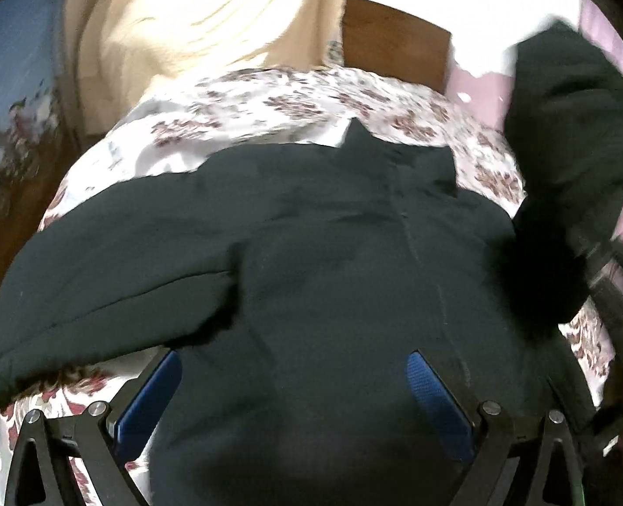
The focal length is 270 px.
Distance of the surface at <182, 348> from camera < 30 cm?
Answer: yes
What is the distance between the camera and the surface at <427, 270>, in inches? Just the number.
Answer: 11.6
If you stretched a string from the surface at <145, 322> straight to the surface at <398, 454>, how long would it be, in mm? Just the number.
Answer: 206
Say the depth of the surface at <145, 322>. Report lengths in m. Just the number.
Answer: 0.158
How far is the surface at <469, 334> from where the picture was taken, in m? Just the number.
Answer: 0.246
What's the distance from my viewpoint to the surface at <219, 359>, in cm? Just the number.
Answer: 17.5
